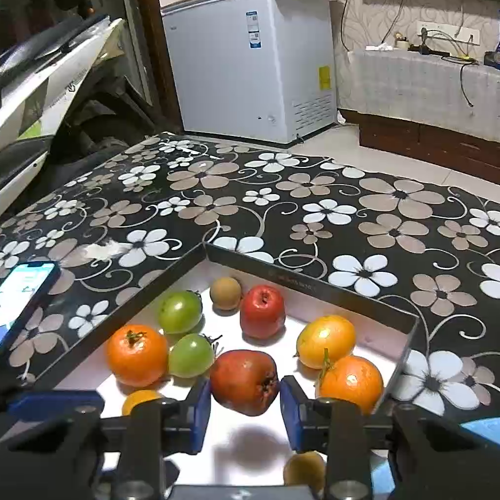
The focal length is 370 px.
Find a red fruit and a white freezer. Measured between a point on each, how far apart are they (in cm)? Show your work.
Red fruit: at (262, 314), depth ≈ 24.0 cm
White freezer: at (251, 58), depth ≈ 152.8 cm
Offset in the image plane ≈ 118.0 cm
Depth offset = 152.8 − 24.0 = 128.8 cm
Total distance = √(offset in the image plane² + depth offset²) = √(118.0² + 128.8²) = 174.7 cm
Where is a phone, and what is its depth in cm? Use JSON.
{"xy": [8, 310], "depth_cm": 31.4}
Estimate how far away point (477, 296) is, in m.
0.257
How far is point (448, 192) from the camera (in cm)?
38.6
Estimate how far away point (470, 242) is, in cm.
31.2
